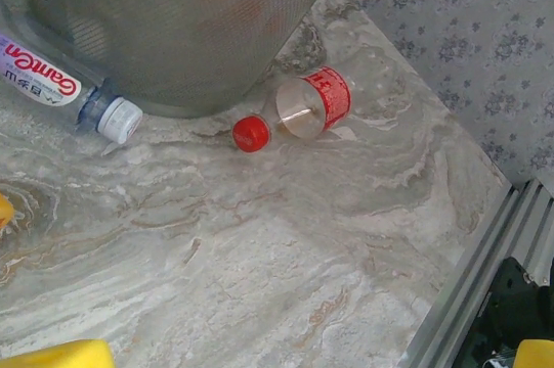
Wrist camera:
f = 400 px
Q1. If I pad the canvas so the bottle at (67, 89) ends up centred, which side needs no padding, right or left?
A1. Right

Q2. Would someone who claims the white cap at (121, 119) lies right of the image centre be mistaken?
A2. Yes

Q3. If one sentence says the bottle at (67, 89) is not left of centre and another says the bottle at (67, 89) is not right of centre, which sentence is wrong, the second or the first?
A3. The first

